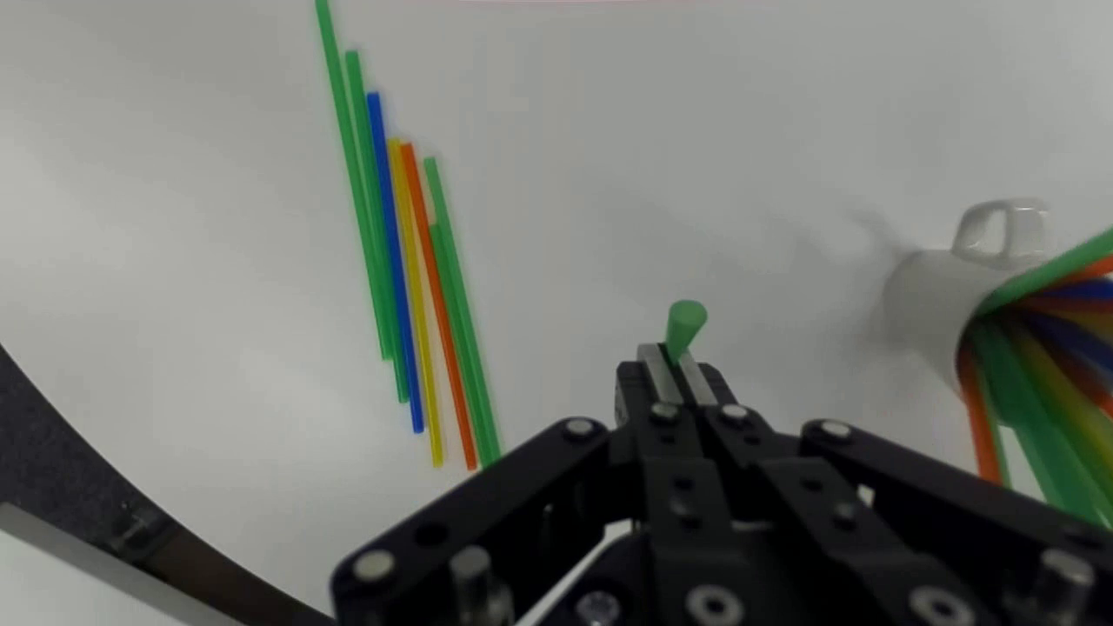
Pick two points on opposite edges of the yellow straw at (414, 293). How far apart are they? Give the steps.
Real size ≈ 24.8 cm
Edges: (394, 138), (438, 466)
Size in pixels = √((438 - 394)² + (466 - 138)²) = 331 px
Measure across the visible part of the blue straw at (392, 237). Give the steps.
Real size ≈ 24.8 cm
Edges: (372, 92), (420, 432)
Size in pixels = √((420 - 372)² + (432 - 92)²) = 343 px
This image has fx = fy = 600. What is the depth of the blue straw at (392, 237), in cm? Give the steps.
Depth = focal length · real size / size in pixels = 600 · 24.8 / 343 = 43.4 cm
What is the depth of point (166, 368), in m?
0.470
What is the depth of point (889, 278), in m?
0.395
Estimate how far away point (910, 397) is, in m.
0.417
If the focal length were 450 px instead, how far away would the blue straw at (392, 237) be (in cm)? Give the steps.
Depth = focal length · real size / size in pixels = 450 · 24.8 / 343 = 32.5 cm
